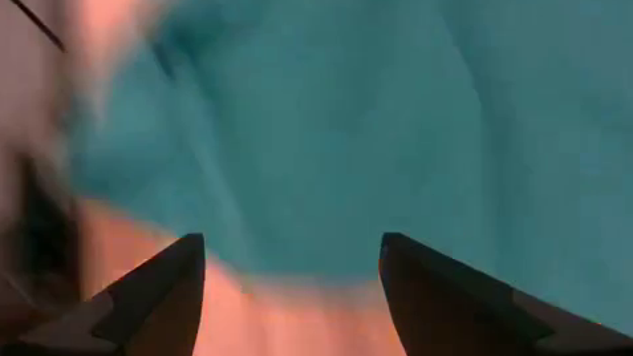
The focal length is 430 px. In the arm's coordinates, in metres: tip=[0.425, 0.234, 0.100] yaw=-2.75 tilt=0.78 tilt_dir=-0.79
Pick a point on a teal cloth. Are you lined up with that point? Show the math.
Teal cloth: pixel (422, 88)
Spot straight below the gripper: (362, 292)
Error right in the picture ≈ 0.039 m
Error up in the picture ≈ 0.100 m
Picture right, in the arm's axes = (cos(yaw), sin(yaw)) = (cos(-2.75), sin(-2.75)) = (-0.924, -0.382)
Picture up, in the arm's axes = (-sin(yaw), cos(yaw)) = (0.382, -0.924)
Move = error right · picture right + error up · picture up = 0.039 · (-0.924, -0.382) + 0.100 · (0.382, -0.924) = (0.002, -0.107) m
New position = tip + move = (0.425, 0.234) + (0.002, -0.107) = (0.427, 0.127) m
Length of the move = √(0.002² + (-0.107)²) = 0.107 m
Lined up (within 0.02 m)? 0.107 ≥ 0.02, so no
